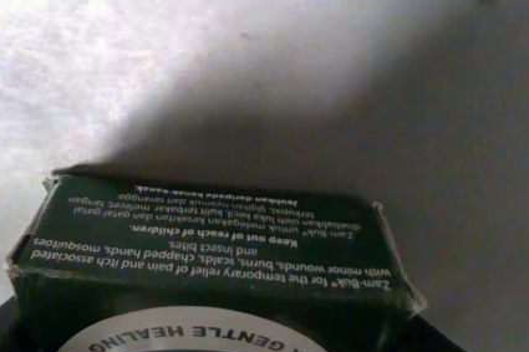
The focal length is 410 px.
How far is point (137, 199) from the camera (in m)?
0.074
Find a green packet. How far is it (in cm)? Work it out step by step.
Position in the image: (196, 280)
Endpoints: (9, 274), (406, 278)
Span in pixels = sqrt((406 - 9)**2 + (278 - 274)**2) = 397 px
Actual span ~ 6.3 cm
Depth = focal length * actual span / span in pixels = 410 * 6.3 / 397 = 6.5 cm
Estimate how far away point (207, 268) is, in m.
0.064
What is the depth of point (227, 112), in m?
0.069
